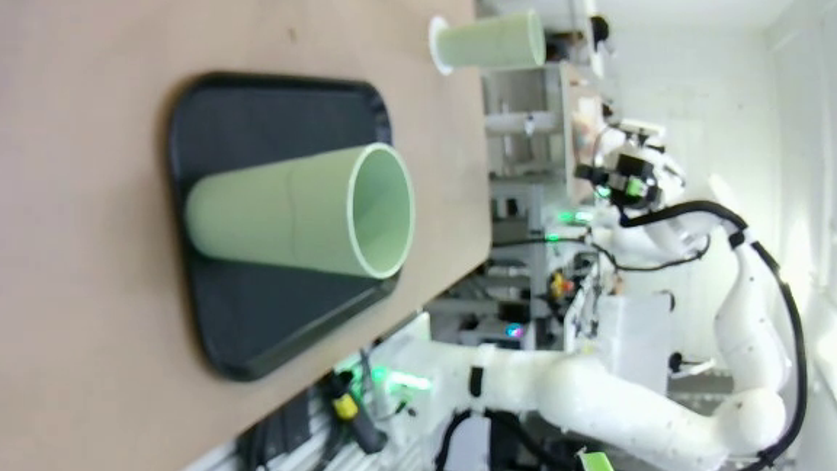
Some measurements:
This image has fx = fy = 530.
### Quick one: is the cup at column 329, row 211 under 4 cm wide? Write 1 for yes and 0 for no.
0

